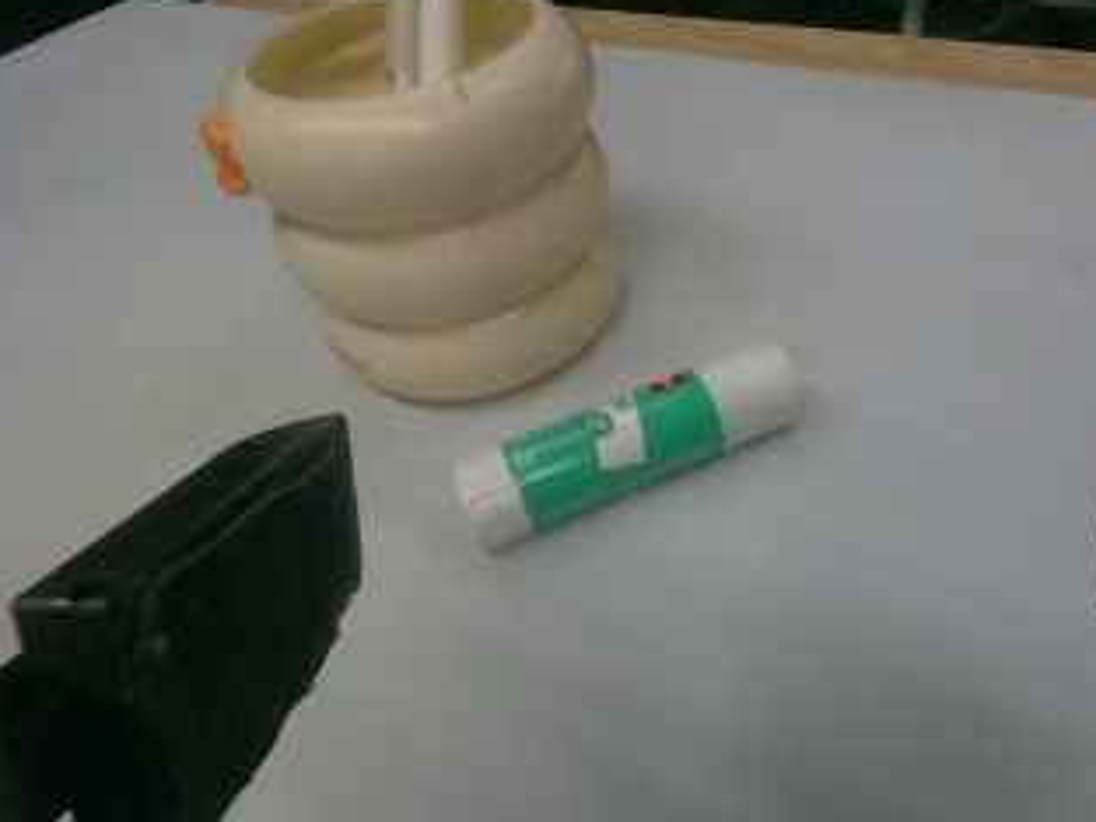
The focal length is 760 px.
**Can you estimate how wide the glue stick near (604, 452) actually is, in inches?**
I'd say 0.9 in.

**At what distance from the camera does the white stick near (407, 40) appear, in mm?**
The camera is 221 mm from the white stick near (407, 40).

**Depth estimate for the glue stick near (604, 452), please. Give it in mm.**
Roughly 198 mm from the viewpoint.

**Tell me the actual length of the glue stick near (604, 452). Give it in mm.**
Around 94 mm, longest side.

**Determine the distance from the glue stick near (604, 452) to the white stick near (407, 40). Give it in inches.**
Somewhere around 5.3 in.

